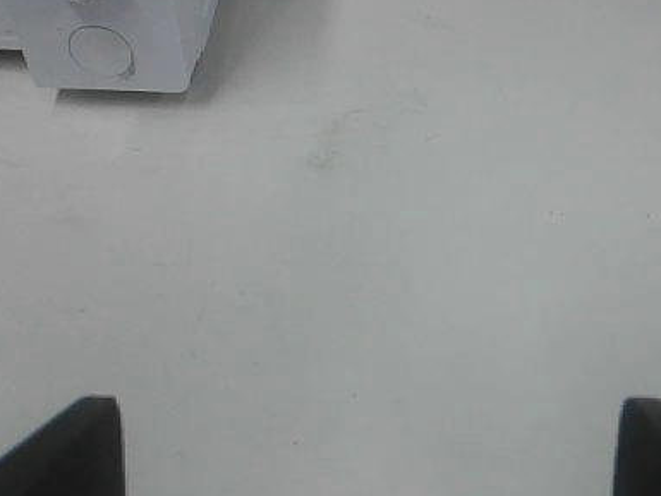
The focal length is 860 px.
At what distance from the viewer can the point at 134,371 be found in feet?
1.360

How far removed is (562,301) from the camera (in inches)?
17.12

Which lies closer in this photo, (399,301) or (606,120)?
(399,301)

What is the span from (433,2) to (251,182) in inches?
8.58

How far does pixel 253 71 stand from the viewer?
563 mm

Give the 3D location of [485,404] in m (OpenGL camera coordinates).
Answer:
(0.072, -0.072, -0.396)

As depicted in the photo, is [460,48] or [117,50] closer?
[117,50]

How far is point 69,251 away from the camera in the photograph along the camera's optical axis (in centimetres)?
46.5

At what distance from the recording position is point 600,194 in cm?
48.5

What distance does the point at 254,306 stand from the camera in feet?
1.434

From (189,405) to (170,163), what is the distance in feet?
0.539

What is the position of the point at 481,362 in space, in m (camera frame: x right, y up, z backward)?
(0.073, -0.055, -0.411)

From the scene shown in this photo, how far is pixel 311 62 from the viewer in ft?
1.864

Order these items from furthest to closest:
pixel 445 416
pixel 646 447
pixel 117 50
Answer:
pixel 117 50 > pixel 445 416 > pixel 646 447

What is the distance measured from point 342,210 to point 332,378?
0.361 ft

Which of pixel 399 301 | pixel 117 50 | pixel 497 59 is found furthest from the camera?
pixel 497 59

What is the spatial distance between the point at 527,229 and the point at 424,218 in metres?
0.057

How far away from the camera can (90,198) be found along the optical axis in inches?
19.29

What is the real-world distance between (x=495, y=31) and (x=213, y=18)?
7.73 inches

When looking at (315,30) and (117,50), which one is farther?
(315,30)

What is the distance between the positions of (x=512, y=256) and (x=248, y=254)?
0.141 m

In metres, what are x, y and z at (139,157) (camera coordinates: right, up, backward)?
(-0.112, 0.054, -0.512)

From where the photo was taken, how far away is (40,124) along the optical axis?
0.531 metres
